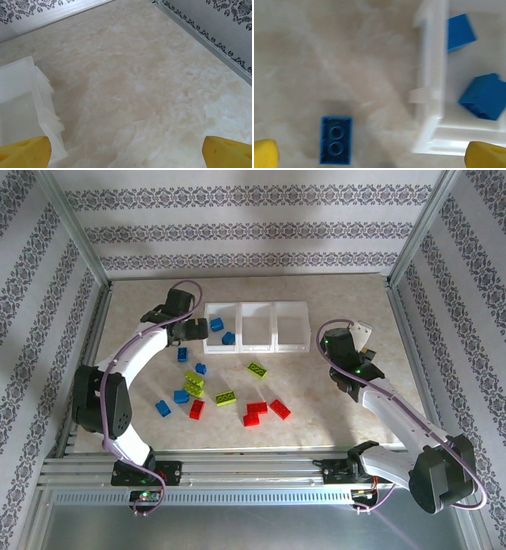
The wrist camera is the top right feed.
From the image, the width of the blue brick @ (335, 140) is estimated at 3.1 cm.
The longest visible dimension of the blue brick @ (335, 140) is 4.8 cm.
